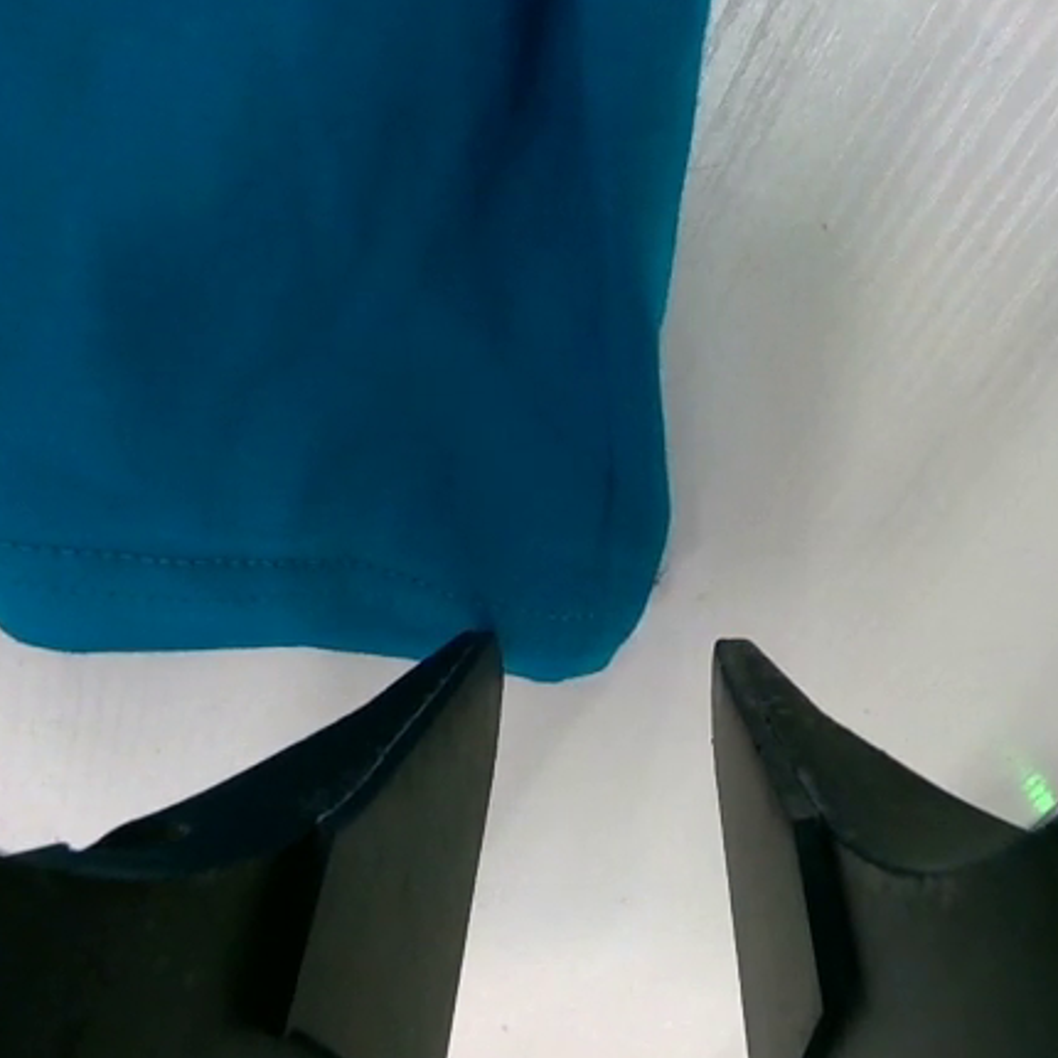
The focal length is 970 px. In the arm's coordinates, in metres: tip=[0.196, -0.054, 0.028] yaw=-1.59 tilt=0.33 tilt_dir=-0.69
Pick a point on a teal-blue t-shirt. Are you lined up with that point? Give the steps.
Teal-blue t-shirt: pixel (271, 244)
Going straight down, the gripper lands at: (593, 605)
Gap right in the picture ≈ -0.037 m
Gap up in the picture ≈ 0.064 m
Picture right, in the arm's axes = (cos(yaw), sin(yaw)) = (cos(-1.59), sin(-1.59)) = (-0.019, -1.000)
Picture up, in the arm's axes = (-sin(yaw), cos(yaw)) = (1.000, -0.019)
Move = gap right × picture right + gap up × picture up = -0.037 × (-0.019, -1.000) + 0.064 × (1.000, -0.019) = (0.065, 0.036) m
Goal = tip + move = (0.196, -0.054) + (0.065, 0.036) = (0.261, -0.018) m
Length of the move = √(0.065² + 0.036²) = 0.074 m
Lined up (within 0.02 m)? 0.074 ≥ 0.02, so no
